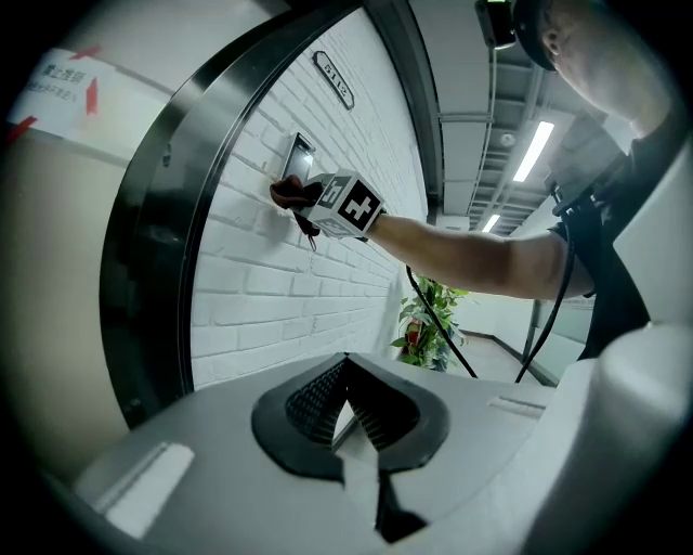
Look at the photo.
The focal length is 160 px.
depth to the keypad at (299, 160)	33.6 cm
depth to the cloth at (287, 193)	28.4 cm
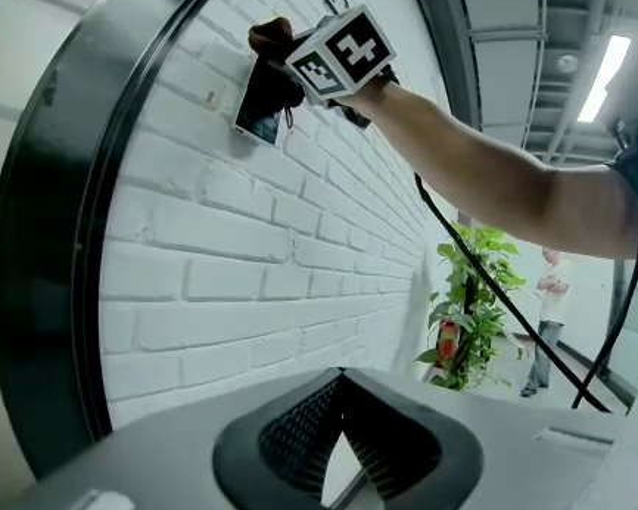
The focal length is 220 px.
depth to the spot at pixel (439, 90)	147.0 cm
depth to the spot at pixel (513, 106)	164.2 cm
